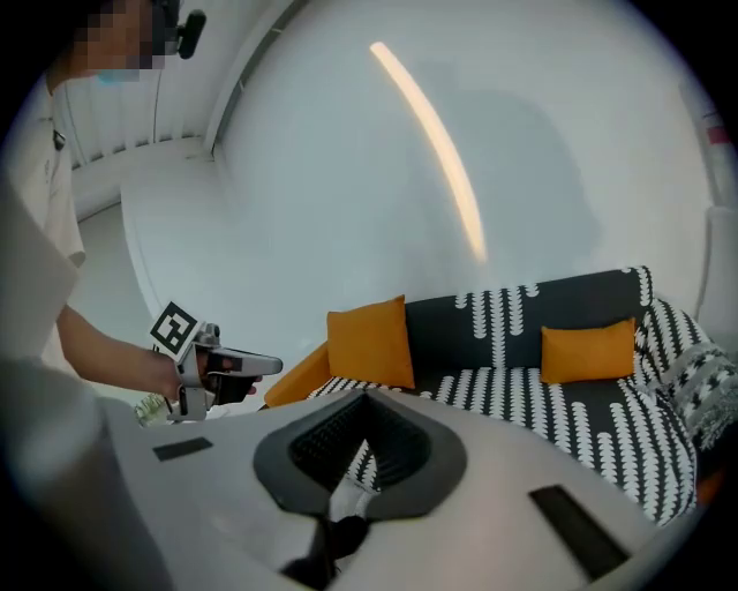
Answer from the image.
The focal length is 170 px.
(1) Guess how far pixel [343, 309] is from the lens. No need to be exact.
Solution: It's 108 centimetres away.
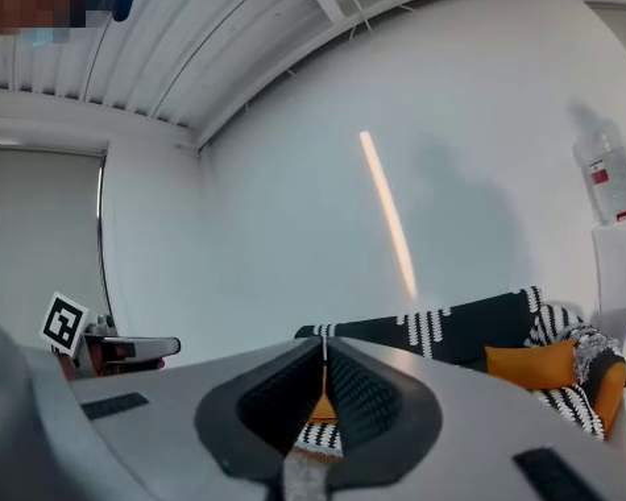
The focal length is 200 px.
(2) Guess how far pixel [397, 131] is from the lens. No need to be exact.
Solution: It's 100 centimetres away.
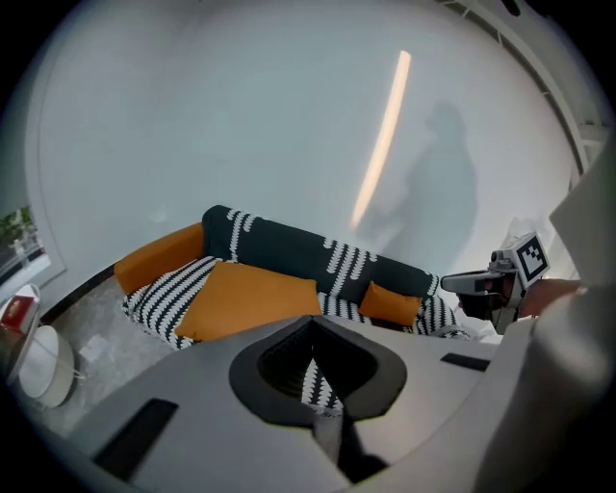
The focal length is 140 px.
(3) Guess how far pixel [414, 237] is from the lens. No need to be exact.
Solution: It's 71 centimetres away.
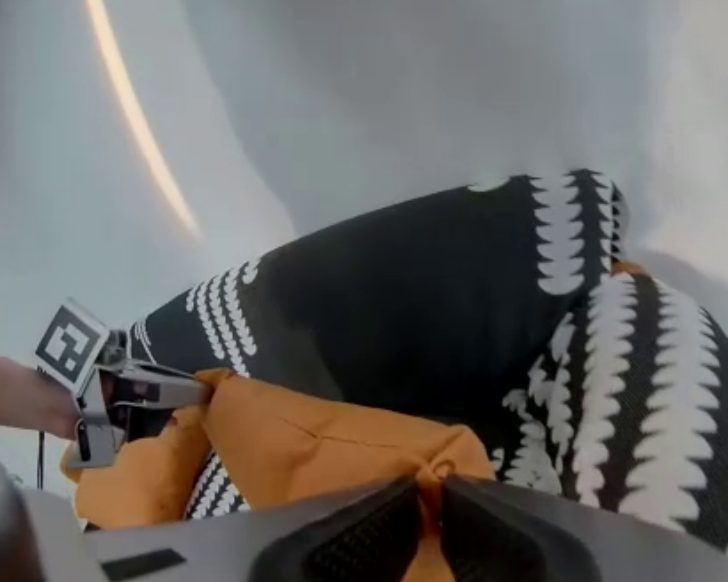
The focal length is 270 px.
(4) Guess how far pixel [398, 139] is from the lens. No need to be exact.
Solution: It's 31 centimetres away.
